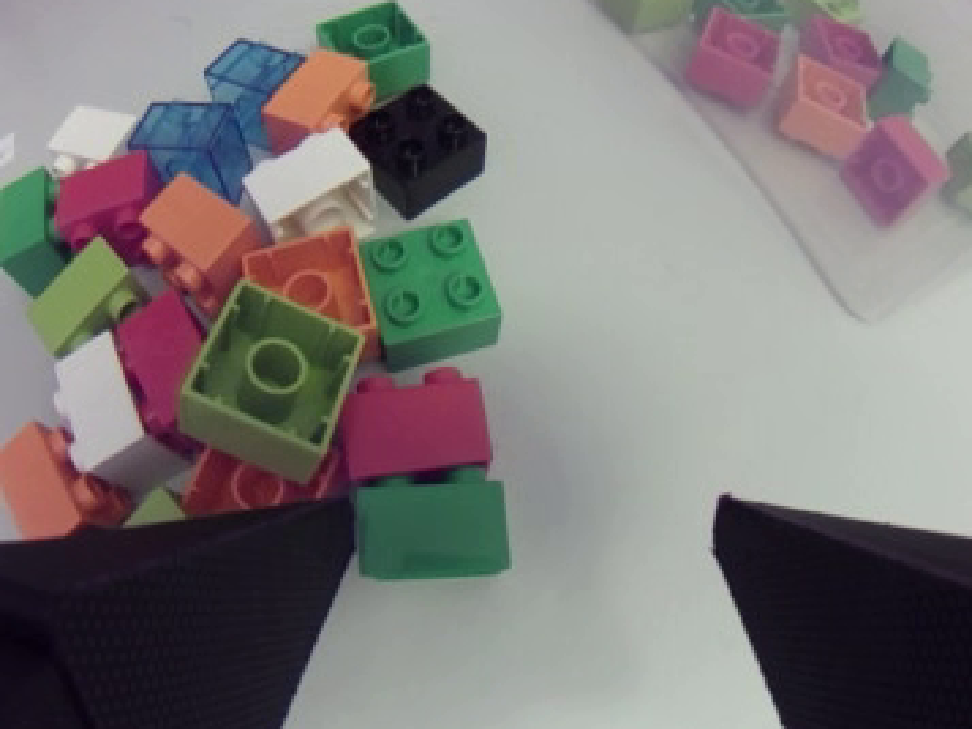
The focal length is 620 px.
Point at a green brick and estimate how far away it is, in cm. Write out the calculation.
Position in the image: (436, 306)
Opposite edges: (376, 307), (487, 281)
Size in pixels = sqrt((487 - 376)^2 + (307 - 281)^2) = 114 px
True size ≈ 2.9 cm
Distance from the camera = focal length * true size / size in pixels = 620 * 2.9 / 114 = 15.8 cm
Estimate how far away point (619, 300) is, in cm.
18.7
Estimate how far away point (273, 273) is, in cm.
15.5
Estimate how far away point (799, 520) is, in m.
0.079
